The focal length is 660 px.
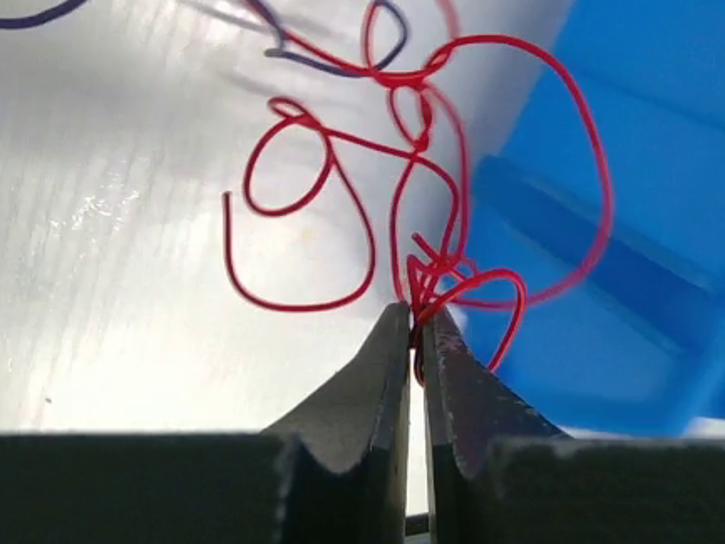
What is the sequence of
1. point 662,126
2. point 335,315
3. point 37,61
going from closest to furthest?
point 37,61 → point 662,126 → point 335,315

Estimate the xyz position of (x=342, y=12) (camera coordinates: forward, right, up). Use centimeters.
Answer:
(18.3, -0.6, 7.3)

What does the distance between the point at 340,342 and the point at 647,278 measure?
4.58 inches

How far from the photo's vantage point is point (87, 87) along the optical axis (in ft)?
0.541

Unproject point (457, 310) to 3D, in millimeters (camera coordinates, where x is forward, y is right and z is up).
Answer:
(242, 35, -14)

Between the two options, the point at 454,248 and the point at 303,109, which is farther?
the point at 454,248

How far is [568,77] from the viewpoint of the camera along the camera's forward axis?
21.2 centimetres

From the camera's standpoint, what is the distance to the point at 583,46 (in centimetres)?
20.9

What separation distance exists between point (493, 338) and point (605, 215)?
2.33 inches

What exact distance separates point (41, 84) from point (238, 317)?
3.60 inches

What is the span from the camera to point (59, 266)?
0.607 ft

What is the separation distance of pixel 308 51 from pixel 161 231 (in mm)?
66

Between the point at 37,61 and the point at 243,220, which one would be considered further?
the point at 243,220

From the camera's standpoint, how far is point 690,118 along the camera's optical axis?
170mm

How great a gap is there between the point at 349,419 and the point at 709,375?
0.113m

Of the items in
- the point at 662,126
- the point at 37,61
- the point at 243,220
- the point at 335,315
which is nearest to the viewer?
the point at 37,61

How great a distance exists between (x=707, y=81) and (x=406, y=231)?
0.109 meters

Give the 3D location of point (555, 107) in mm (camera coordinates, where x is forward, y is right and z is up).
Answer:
(215, 65, 55)

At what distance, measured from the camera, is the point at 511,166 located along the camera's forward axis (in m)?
0.223

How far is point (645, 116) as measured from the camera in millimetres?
183

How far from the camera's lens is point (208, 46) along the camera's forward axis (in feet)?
0.564

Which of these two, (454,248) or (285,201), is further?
(454,248)

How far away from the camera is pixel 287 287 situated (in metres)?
0.223
